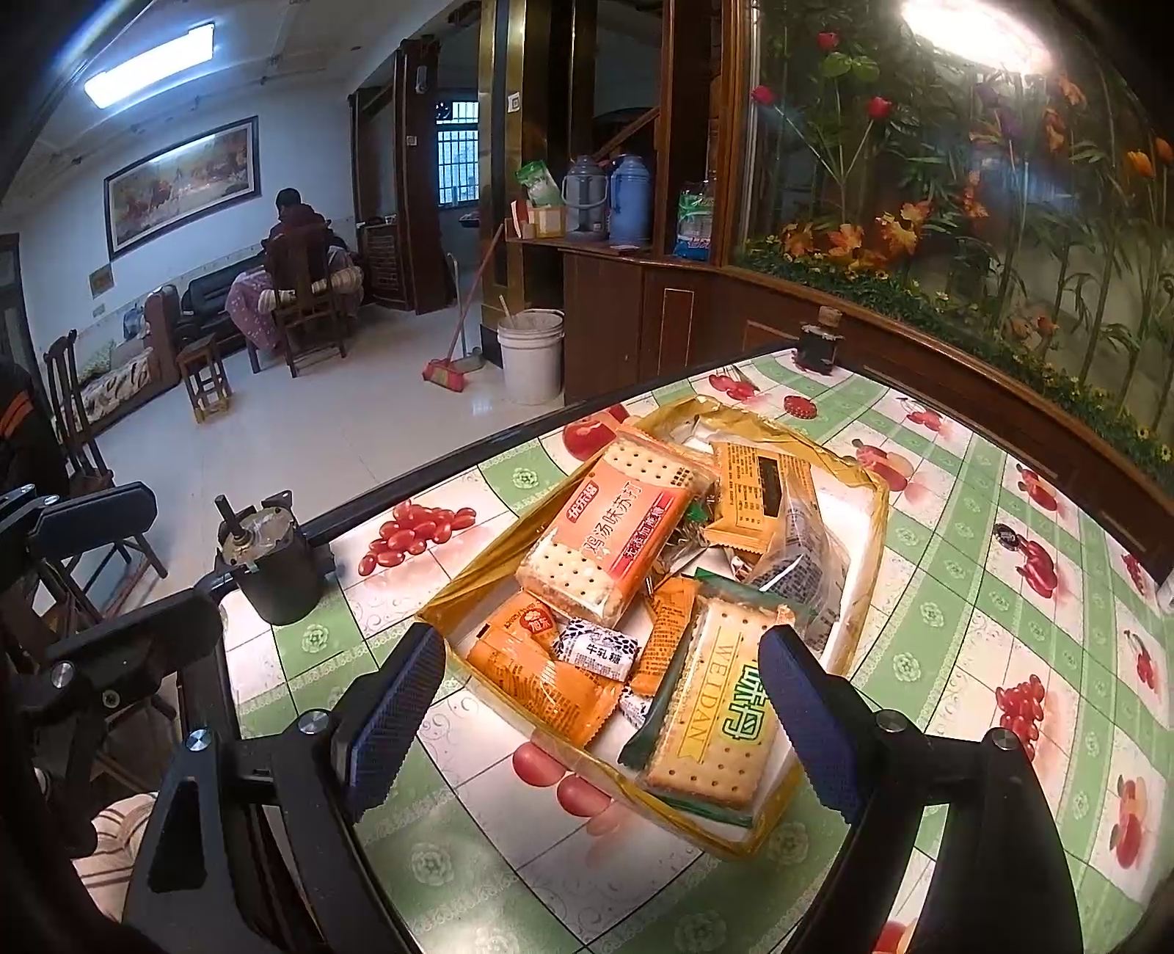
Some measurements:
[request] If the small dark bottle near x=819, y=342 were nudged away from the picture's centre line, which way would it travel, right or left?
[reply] right
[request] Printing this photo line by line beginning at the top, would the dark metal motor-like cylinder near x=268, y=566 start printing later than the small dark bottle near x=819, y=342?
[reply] yes
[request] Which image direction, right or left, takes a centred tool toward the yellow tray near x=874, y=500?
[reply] right
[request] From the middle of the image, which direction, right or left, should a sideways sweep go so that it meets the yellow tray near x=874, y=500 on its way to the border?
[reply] right
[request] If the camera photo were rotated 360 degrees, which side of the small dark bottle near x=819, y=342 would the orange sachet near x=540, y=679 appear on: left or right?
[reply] left
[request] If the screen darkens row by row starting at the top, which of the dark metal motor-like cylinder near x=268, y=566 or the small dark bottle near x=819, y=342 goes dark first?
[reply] the small dark bottle
